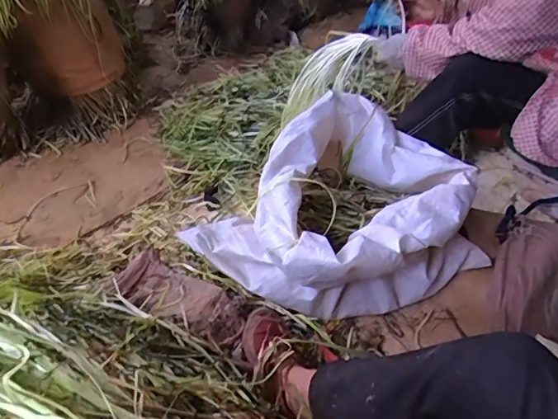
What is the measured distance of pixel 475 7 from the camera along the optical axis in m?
1.095

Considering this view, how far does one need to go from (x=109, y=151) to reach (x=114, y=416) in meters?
1.059

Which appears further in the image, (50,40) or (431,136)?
(50,40)

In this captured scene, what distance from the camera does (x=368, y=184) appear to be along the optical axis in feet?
3.457

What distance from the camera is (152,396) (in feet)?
1.810

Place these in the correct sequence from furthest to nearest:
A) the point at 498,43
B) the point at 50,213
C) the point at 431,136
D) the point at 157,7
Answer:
the point at 157,7 > the point at 50,213 > the point at 431,136 > the point at 498,43

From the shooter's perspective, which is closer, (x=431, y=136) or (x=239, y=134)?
(x=431, y=136)

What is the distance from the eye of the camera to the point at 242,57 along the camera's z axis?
207.1cm

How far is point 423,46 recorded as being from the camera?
1.035m

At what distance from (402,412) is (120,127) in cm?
127.9

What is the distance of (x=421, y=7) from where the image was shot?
52.51 inches

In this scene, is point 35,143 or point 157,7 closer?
point 35,143

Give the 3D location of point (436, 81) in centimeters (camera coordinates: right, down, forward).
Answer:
(33.0, -26.9, 98.3)

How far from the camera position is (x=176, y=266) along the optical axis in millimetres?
966

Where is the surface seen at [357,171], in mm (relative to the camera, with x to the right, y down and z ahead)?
(174, -86, 1046)

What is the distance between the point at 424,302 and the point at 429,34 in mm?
569

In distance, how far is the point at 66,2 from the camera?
1267 mm

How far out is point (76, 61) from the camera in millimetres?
1394

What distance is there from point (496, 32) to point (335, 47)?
1.312 feet

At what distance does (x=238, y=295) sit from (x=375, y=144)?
430mm

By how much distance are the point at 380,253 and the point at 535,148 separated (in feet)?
1.452

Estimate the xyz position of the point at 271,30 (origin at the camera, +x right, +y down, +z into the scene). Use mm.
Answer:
(-35, -805, 2099)

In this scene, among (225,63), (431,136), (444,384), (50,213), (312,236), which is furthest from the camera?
(225,63)
